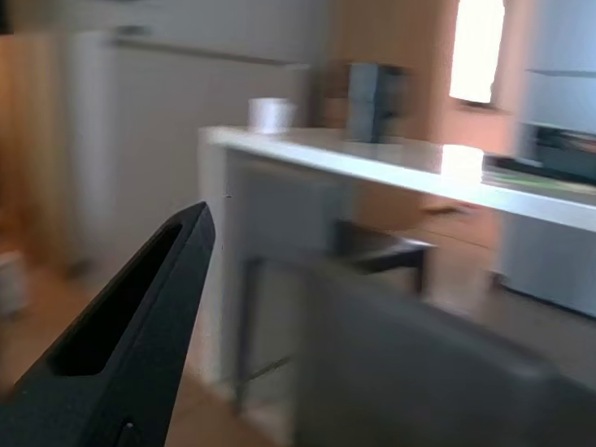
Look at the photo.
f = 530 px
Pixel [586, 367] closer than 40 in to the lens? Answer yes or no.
no
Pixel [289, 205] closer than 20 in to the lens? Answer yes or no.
no
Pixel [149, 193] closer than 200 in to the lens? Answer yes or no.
yes
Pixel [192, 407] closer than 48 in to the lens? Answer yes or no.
no
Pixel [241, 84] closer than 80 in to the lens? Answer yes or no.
no
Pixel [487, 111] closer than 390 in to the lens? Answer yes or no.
yes
